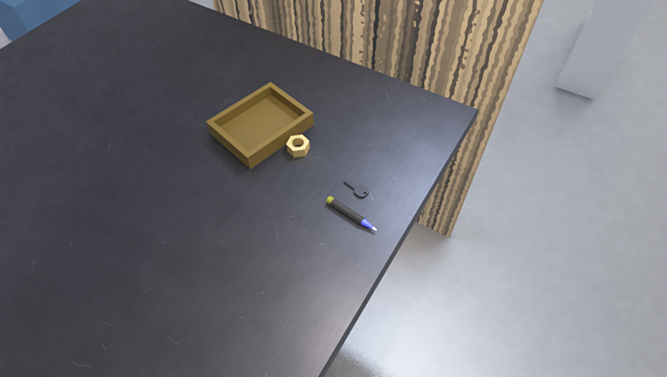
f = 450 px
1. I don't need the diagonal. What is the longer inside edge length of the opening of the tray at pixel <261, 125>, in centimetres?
12.1
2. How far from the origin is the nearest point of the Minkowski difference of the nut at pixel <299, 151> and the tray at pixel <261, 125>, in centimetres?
0.5
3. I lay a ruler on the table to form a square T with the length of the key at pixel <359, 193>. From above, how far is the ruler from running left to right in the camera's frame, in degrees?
47
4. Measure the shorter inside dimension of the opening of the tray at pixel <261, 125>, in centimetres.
9.3
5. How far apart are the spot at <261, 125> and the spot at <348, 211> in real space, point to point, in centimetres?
22.8
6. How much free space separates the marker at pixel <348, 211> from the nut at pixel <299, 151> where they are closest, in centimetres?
9.5
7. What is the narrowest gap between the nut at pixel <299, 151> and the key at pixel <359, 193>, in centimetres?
8.0
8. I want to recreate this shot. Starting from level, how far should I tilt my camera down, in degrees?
54
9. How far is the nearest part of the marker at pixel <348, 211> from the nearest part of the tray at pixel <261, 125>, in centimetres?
13.1
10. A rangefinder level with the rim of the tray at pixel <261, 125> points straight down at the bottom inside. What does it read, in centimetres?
1.9
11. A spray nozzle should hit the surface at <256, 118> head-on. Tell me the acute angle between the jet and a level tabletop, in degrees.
90
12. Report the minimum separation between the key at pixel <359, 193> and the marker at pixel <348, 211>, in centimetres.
2.8
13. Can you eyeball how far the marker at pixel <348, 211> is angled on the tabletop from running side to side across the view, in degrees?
38
